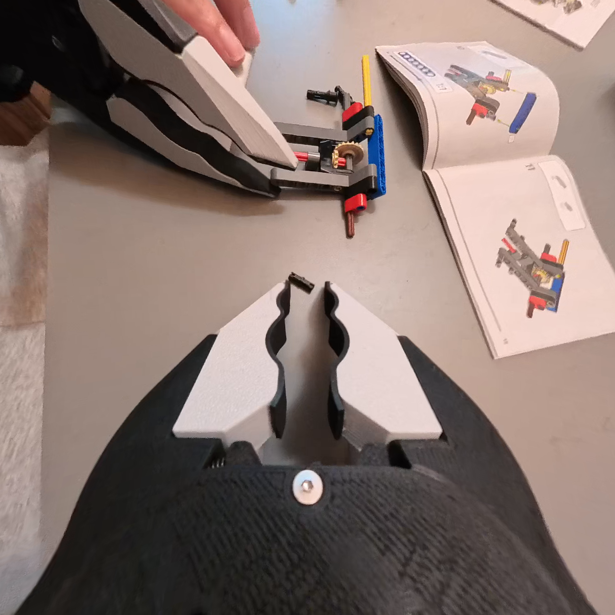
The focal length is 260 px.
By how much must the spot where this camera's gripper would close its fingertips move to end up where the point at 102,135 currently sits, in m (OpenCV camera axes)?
(-0.141, -0.104, 0.025)

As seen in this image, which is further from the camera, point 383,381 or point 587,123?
point 587,123

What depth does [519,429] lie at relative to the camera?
0.143m

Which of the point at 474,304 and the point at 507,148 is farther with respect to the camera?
the point at 507,148

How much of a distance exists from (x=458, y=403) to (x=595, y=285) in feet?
0.601

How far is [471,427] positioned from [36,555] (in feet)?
0.701

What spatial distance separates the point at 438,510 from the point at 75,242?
21.0cm

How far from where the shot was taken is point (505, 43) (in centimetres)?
23.2

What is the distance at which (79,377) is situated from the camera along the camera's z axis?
0.444ft

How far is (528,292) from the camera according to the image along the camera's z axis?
0.165m

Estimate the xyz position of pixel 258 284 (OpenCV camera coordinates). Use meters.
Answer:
(-0.030, -0.014, 0.156)

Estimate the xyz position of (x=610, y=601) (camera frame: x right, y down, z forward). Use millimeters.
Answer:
(145, 141, 124)

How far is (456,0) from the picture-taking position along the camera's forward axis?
244mm

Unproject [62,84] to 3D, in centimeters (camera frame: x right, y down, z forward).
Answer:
(-12.9, -11.8, 13.6)

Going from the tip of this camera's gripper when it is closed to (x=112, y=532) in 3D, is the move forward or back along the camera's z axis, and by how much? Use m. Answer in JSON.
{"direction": "back", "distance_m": 0.109}

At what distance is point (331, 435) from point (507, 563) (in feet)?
0.331

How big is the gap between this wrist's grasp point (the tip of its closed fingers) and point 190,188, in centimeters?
10.3

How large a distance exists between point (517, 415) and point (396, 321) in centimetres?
8.3

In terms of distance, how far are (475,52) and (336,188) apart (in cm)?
18.2

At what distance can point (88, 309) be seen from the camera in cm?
14.5

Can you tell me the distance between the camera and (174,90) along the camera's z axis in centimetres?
12.0

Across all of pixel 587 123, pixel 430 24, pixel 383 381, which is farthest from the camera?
pixel 430 24

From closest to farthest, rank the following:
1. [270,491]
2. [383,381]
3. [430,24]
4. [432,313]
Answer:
[270,491] < [383,381] < [432,313] < [430,24]

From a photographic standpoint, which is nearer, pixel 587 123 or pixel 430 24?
pixel 587 123

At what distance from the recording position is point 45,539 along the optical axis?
0.379 feet

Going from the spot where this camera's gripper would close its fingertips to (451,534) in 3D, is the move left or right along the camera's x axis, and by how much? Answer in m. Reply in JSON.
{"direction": "right", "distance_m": 0.024}

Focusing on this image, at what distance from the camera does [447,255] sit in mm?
170
